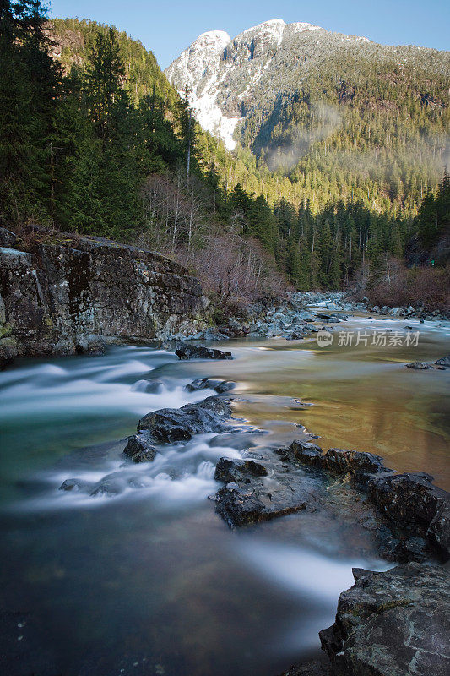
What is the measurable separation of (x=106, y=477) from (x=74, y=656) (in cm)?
247

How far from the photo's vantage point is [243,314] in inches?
944

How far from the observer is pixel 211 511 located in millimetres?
3947

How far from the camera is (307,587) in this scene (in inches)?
114

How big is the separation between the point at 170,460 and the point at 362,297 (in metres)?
54.3

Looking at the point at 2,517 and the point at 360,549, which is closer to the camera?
the point at 360,549

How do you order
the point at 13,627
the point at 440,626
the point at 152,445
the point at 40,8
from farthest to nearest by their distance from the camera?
the point at 40,8
the point at 152,445
the point at 13,627
the point at 440,626

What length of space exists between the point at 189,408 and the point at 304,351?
999cm

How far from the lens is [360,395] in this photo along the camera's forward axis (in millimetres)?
8688

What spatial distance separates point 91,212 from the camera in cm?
1759

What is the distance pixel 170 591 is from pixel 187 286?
15.3 meters

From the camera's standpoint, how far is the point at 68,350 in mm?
12500

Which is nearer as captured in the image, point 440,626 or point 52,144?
point 440,626

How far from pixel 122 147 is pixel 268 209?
133ft

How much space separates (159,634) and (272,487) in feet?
6.67

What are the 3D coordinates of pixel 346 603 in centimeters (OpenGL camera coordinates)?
(72, -158, -205)

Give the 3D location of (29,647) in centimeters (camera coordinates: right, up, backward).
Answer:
(-130, -205, -229)

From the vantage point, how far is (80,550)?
3.29m

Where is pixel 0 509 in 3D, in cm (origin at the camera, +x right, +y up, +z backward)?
(-257, -197, -395)

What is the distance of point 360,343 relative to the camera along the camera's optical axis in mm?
19000

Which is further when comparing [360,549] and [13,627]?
[360,549]

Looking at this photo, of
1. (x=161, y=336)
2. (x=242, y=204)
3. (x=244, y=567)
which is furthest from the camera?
(x=242, y=204)

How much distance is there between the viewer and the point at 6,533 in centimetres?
353
